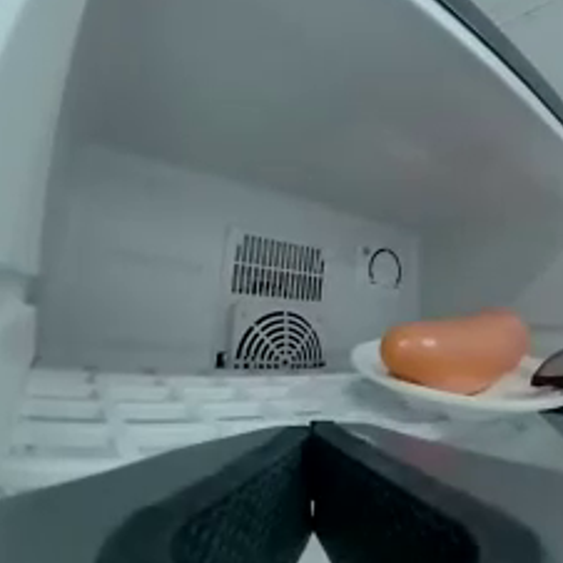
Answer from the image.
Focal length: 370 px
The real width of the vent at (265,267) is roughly 4.8 cm.
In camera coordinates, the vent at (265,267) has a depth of 29.5 cm.
